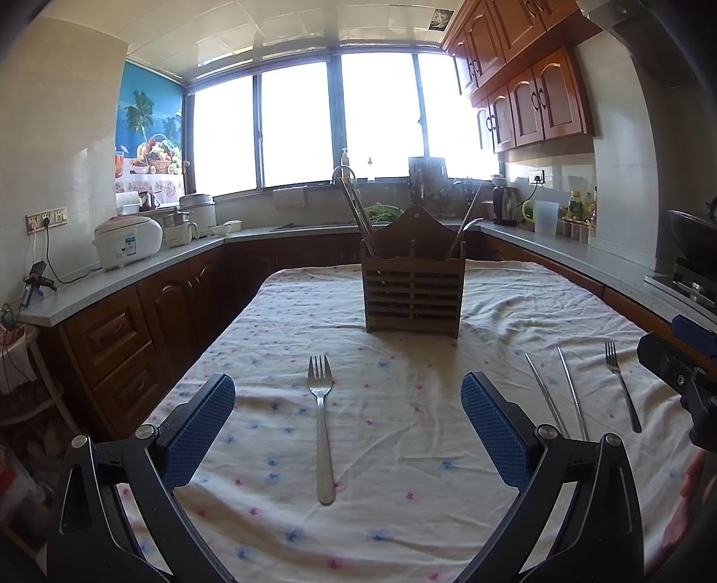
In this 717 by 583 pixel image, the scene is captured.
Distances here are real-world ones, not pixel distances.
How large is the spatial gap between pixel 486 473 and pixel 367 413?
0.13 meters

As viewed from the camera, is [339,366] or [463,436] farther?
[339,366]

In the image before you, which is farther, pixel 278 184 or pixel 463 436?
pixel 278 184

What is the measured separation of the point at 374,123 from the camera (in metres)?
1.85

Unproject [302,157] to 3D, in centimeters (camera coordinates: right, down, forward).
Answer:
(-33.9, -108.4, 199.5)

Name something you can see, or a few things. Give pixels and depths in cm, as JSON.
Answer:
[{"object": "tabletop", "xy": [402, 515], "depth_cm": 14.6}, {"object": "rice cooker", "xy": [128, 242], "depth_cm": 92.8}, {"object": "fork", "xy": [321, 421], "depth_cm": 24.7}, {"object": "wooden utensil holder", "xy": [413, 286], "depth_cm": 38.0}]

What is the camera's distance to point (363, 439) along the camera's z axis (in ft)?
0.73

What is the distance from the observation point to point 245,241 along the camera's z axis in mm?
1463

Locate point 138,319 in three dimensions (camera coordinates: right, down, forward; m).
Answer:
(-0.762, 0.093, 0.813)

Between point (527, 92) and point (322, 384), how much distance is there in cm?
161.6

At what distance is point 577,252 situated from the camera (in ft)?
2.21

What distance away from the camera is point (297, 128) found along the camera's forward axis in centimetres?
191.6

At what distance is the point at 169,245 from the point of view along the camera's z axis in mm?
1343

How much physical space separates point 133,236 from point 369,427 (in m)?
1.25

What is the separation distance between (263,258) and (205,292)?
0.37 metres

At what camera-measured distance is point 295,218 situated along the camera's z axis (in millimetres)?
1936

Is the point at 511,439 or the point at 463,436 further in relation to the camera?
the point at 463,436

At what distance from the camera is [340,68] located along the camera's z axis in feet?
5.57
